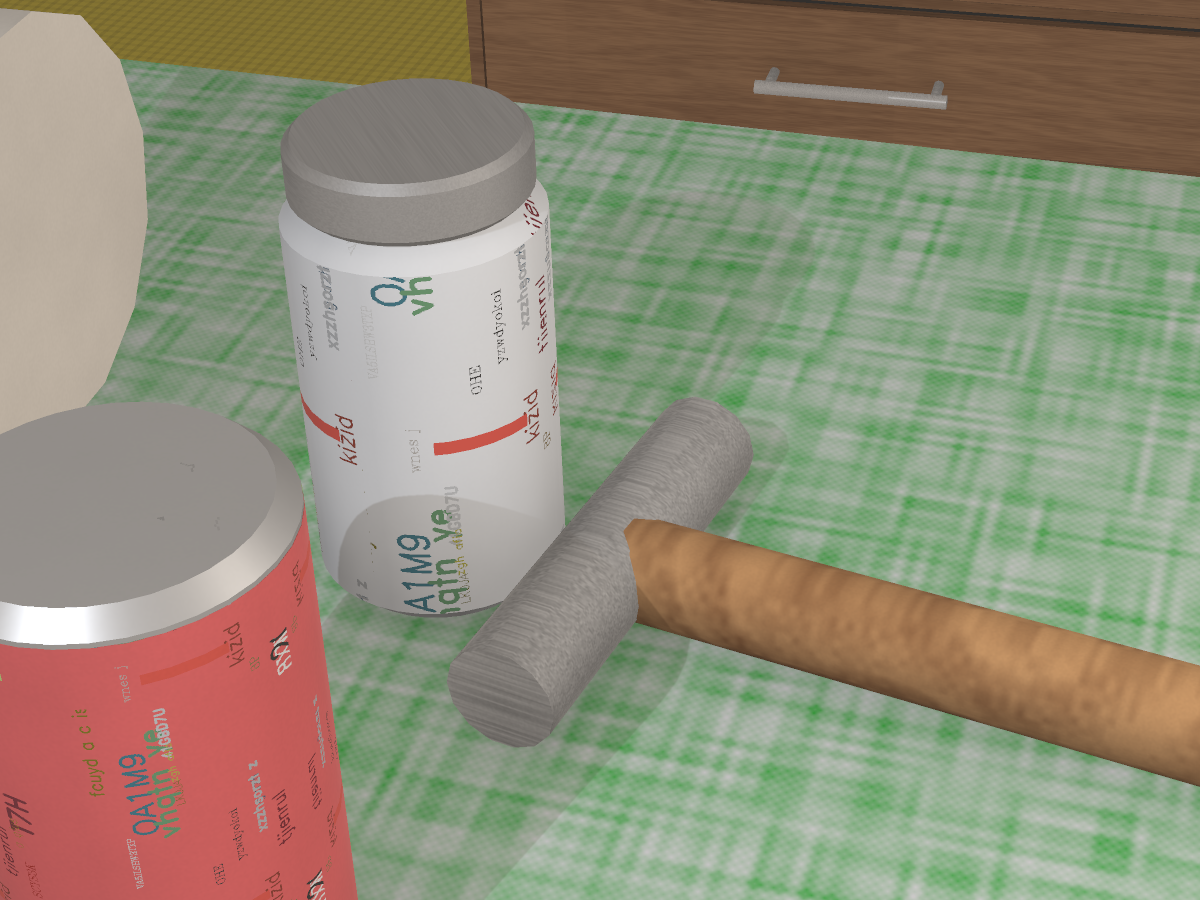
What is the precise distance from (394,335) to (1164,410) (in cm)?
22.9

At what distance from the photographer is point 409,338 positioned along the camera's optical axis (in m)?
0.473

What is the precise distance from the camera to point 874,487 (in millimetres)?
563

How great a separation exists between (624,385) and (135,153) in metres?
0.174

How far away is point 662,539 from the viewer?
0.505 metres

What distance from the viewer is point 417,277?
464 millimetres

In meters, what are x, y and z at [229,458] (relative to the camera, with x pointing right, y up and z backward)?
(-0.063, -0.001, -0.368)

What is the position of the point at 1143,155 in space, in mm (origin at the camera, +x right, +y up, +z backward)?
(426, 231, -1703)

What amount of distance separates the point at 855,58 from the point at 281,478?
1.415m

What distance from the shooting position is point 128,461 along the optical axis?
1.207 ft

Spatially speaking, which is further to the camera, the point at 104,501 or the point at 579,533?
the point at 579,533

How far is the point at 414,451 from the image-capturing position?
49.0cm

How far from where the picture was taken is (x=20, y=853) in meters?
0.366

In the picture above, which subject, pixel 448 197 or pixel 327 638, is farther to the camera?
pixel 327 638

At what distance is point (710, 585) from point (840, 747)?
0.047 m

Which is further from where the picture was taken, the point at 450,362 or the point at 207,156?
the point at 207,156

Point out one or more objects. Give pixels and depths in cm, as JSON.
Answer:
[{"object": "hammer", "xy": [796, 620], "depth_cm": 48.8}]

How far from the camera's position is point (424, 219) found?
459 mm
